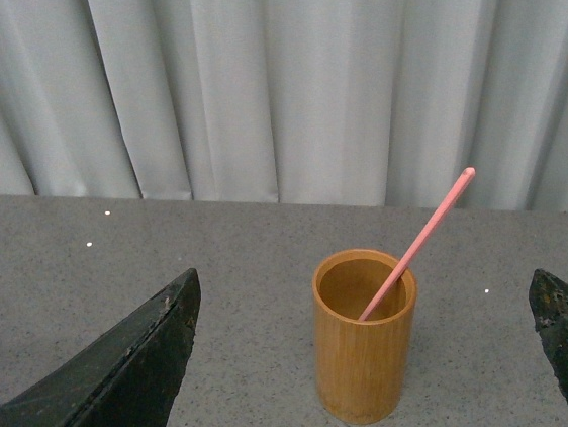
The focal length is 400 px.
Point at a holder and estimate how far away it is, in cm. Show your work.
Location: (364, 337)
Edge pixels: (314, 336), (409, 336)
Apparent size = 409 - 314 = 95 px
Real size: about 7.3 cm
Distance = focal length * real size / apparent size = 400 * 7.3 / 95 = 30.7 cm
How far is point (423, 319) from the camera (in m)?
0.440
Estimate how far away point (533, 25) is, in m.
0.522
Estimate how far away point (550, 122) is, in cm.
57.9
